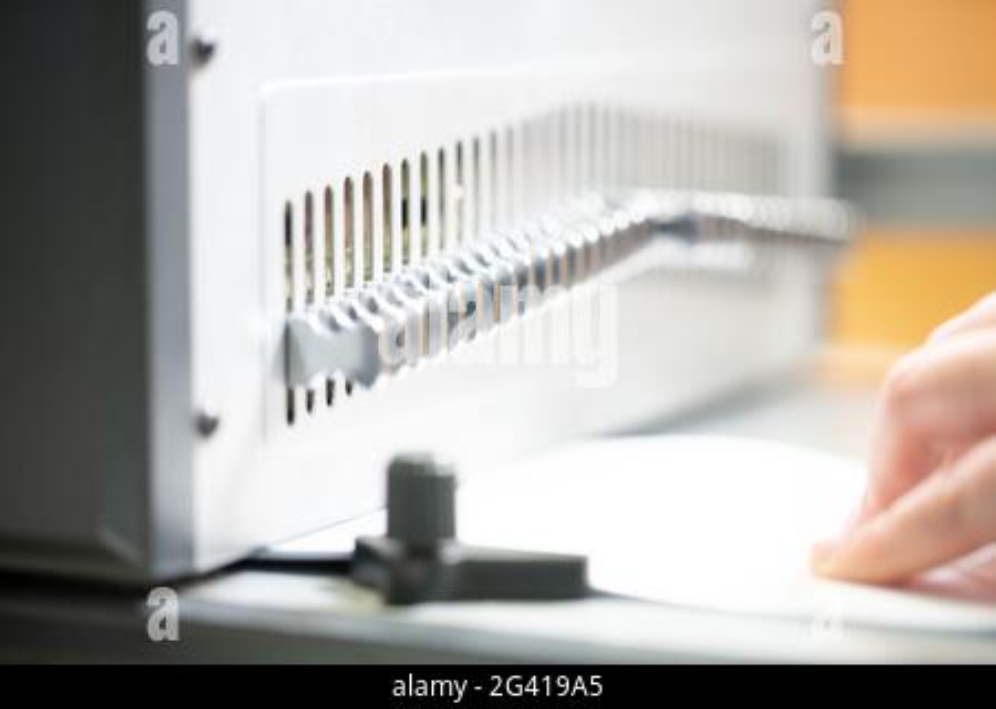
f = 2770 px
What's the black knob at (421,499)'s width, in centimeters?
1.5 cm
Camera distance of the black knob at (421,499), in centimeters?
60.8 cm
